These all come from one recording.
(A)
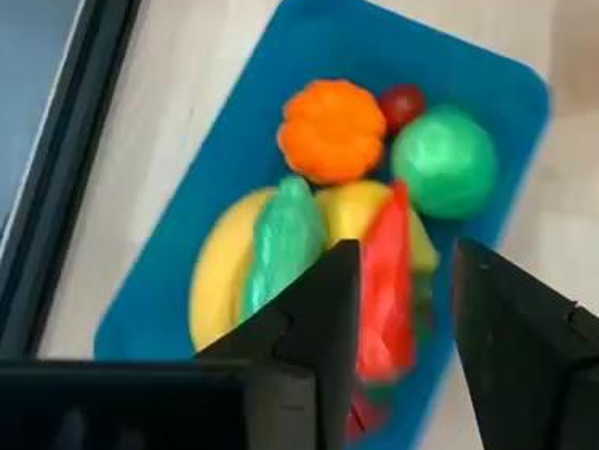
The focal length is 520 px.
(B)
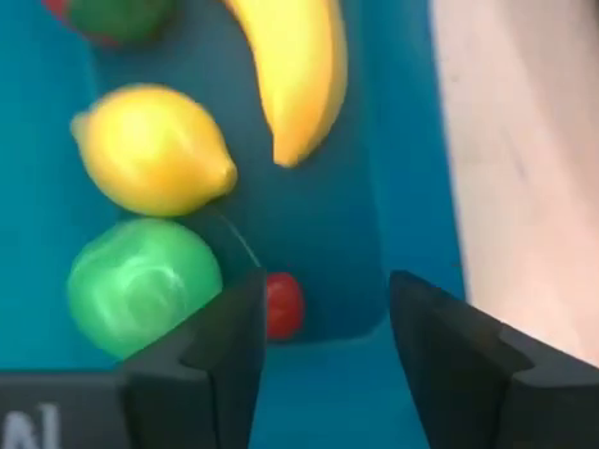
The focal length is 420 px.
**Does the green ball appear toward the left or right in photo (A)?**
Right.

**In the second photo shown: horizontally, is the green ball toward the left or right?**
Left.

